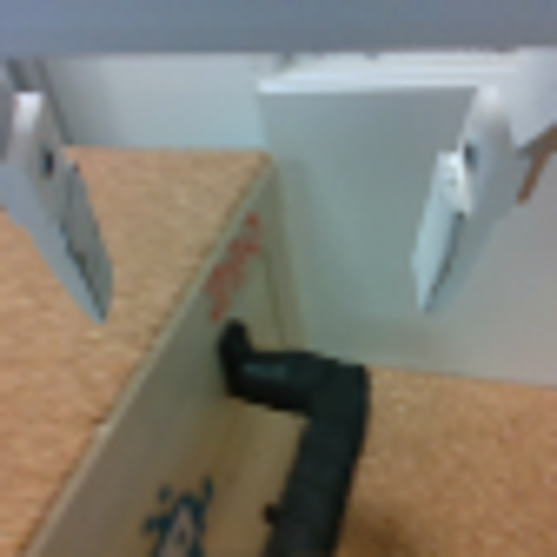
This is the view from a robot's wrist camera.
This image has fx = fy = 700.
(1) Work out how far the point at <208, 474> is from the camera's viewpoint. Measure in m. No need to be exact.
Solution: 0.36m
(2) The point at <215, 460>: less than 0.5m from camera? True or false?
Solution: true
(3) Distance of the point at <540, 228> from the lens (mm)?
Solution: 457mm
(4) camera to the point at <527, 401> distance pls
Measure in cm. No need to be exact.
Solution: 53cm
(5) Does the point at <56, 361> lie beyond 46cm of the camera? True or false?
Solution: false
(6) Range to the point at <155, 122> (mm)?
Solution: 852mm
